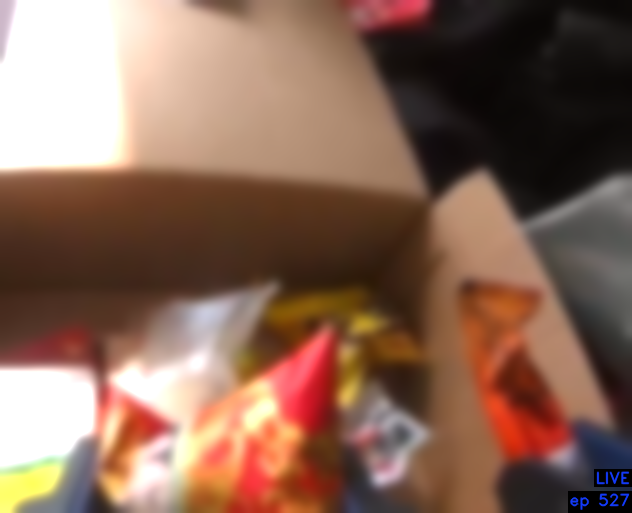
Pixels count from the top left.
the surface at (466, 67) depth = 34 centimeters
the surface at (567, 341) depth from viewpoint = 23 centimeters
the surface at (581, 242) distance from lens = 32 centimeters
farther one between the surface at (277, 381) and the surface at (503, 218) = the surface at (503, 218)
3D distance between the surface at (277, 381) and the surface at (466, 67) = 30 centimeters
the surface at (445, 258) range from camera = 29 centimeters
